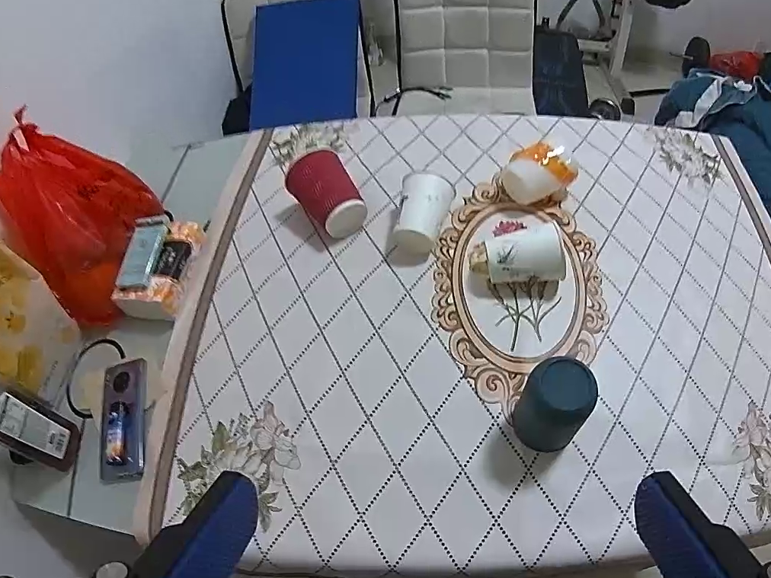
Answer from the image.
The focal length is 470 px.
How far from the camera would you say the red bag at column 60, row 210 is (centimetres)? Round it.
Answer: 46cm
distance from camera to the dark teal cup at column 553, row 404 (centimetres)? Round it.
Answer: 39cm
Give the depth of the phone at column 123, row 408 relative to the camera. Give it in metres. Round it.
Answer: 0.48m
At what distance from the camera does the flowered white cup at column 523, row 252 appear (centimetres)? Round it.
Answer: 52cm
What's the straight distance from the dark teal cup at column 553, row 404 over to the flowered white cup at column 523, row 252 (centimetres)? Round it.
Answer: 20cm
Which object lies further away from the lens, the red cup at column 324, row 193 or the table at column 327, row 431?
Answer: the red cup
